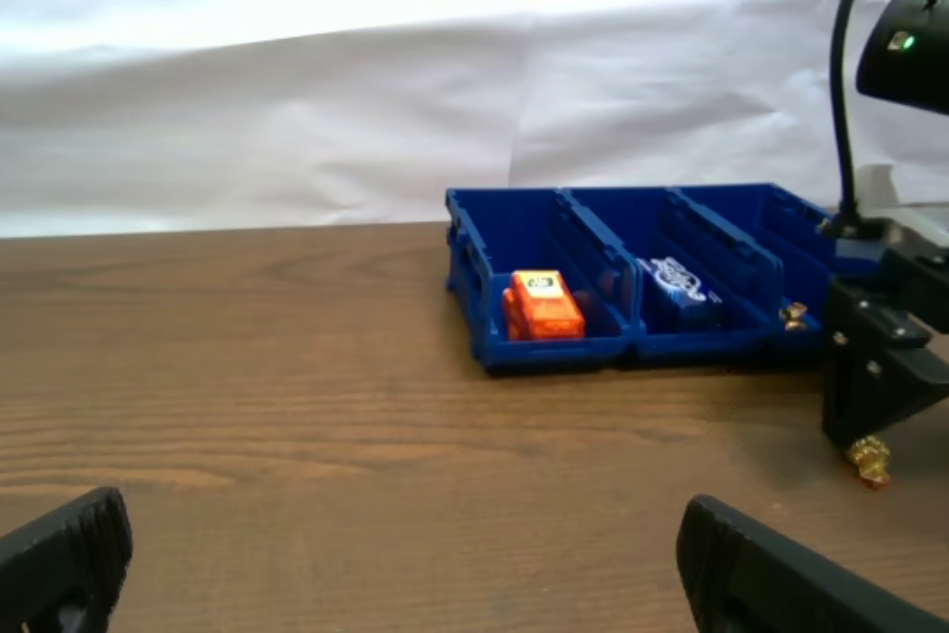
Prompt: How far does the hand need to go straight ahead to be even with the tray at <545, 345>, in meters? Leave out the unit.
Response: 0.263

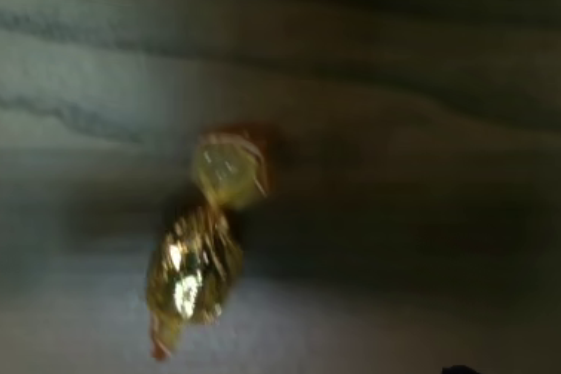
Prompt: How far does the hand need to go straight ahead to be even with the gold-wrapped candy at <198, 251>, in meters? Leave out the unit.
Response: 0.020

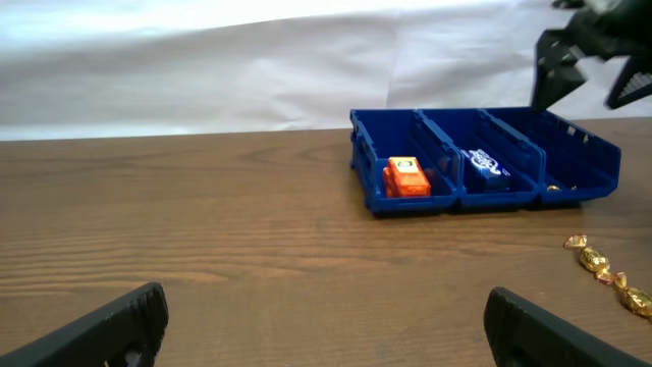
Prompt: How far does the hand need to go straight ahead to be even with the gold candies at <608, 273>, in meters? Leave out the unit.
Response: 0.193

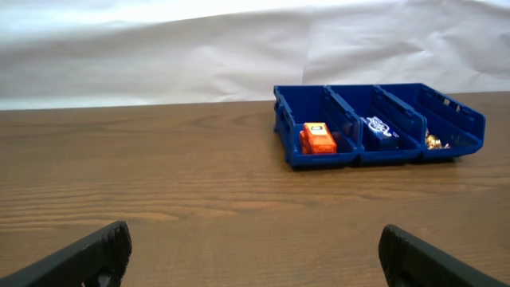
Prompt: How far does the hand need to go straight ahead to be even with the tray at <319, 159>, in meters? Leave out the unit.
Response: 0.262

